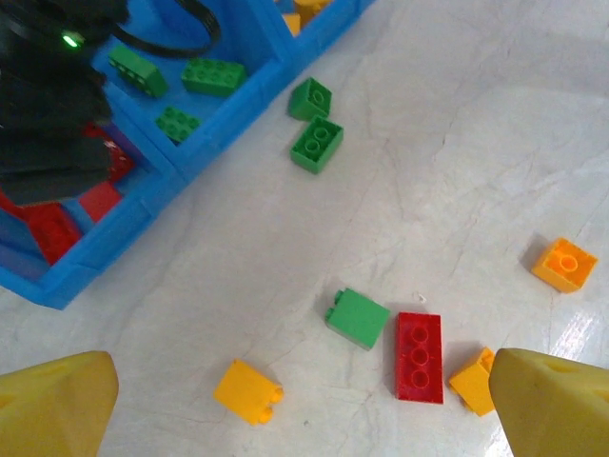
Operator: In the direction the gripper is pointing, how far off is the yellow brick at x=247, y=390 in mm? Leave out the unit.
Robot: 124
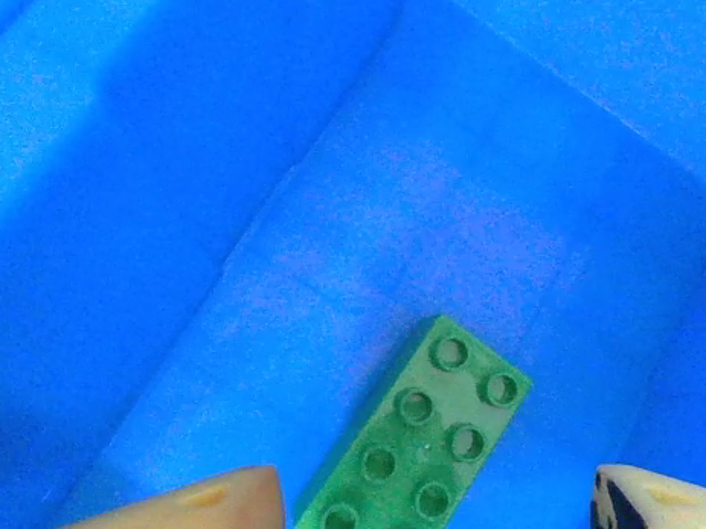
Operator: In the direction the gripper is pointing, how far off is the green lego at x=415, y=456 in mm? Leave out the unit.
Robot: 45
